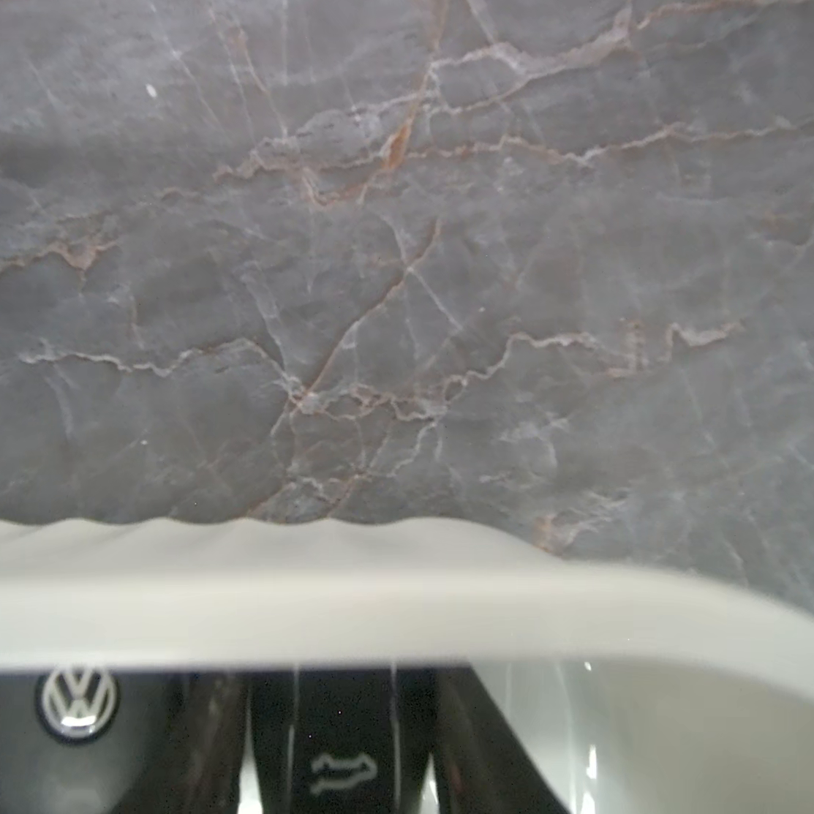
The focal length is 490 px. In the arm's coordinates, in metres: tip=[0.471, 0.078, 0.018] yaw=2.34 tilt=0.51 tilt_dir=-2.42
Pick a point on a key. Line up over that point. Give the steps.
Key: pixel (338, 762)
Going straight down, the gripper lands at: (341, 653)
Error right in the picture ~ -0.001 m
Error up in the picture ~ -0.007 m
Picture right, in the arm's axes = (cos(yaw), sin(yaw)) = (cos(2.34), sin(2.34)) = (-0.696, 0.718)
Picture up, in the arm's axes = (-sin(yaw), cos(yaw)) = (-0.718, -0.696)
Move = error right * picture right + error up * picture up = -0.001 * (-0.696, 0.718) + (-0.007) * (-0.718, -0.696) = (0.006, 0.004) m
Target = tip + move = (0.471, 0.078) + (0.006, 0.004) = (0.477, 0.082) m
Distance to move = sqrt(0.006**2 + 0.004**2) = 0.007 m
Lined up to begin with (within 0.02 m)? 0.007 < 0.02, so yes
